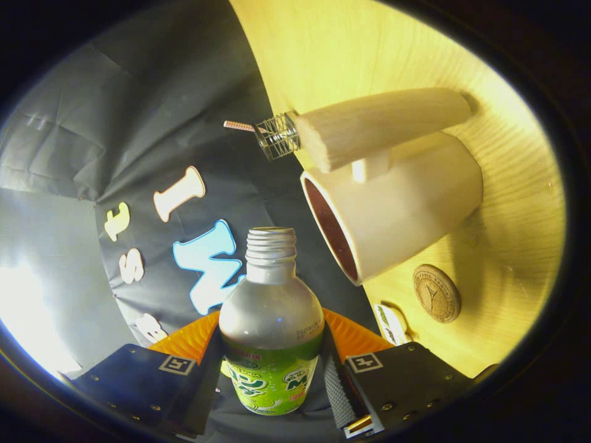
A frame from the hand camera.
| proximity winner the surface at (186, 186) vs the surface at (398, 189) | The surface at (398, 189). |
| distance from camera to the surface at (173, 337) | 3.1 inches. |
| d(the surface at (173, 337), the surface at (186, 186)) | 30.5 inches. |
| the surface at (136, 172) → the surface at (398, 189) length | 43.4 inches. |
